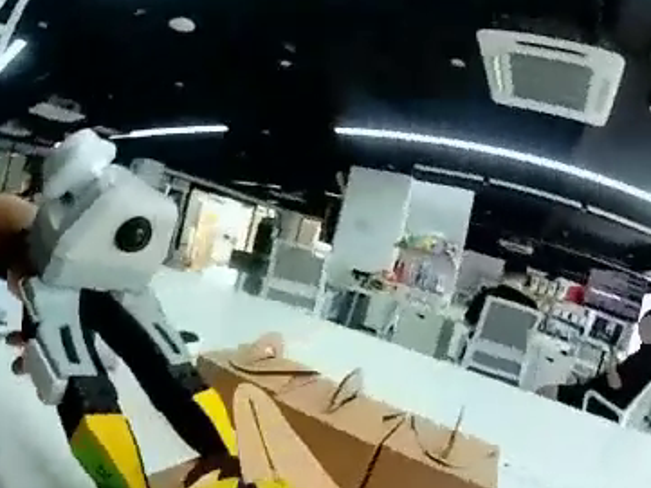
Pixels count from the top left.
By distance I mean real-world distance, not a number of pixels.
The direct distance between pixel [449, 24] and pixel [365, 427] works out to 8.4 ft.
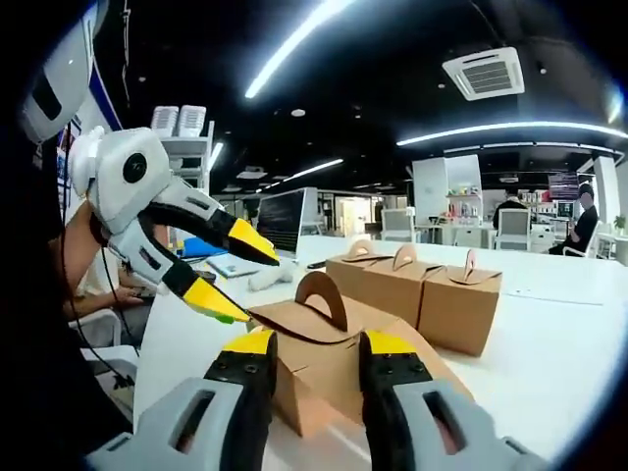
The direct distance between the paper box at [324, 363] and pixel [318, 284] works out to 0.2 ft.
